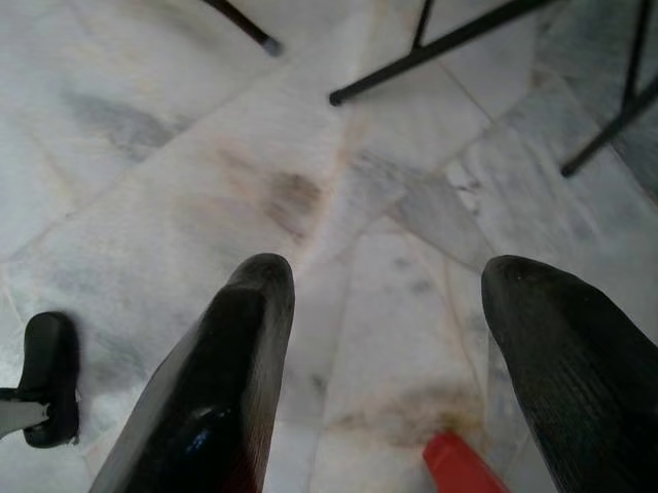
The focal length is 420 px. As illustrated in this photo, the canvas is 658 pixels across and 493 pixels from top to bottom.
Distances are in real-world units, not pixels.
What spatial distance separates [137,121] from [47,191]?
183 millimetres

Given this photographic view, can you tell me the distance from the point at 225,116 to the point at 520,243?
1.812ft

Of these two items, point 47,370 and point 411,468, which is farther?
point 411,468

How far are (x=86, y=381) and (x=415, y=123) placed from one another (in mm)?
681

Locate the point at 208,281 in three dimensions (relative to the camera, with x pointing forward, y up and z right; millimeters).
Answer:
(665, -61, -197)

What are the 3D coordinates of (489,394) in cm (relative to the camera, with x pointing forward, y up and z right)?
(67.4, -24.7, 26.0)

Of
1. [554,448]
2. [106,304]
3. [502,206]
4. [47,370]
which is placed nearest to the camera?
[554,448]

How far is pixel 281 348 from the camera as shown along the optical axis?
0.277ft

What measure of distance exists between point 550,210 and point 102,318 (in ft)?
2.533

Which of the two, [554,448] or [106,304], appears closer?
[554,448]

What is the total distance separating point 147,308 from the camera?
2.139 ft

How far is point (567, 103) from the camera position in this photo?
2.568 feet

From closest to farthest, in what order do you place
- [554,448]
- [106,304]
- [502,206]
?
[554,448] → [106,304] → [502,206]

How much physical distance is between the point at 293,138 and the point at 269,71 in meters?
0.130

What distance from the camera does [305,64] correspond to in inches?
28.59

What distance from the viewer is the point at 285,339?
0.092m

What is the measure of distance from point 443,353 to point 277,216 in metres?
0.356

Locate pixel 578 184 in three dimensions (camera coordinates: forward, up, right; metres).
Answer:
(0.744, 0.108, 0.447)

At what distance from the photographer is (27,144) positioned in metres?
0.681

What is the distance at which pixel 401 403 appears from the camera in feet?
2.178

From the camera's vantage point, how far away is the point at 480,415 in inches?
26.36

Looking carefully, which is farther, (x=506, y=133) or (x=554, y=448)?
(x=506, y=133)

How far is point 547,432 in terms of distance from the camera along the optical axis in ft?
0.241
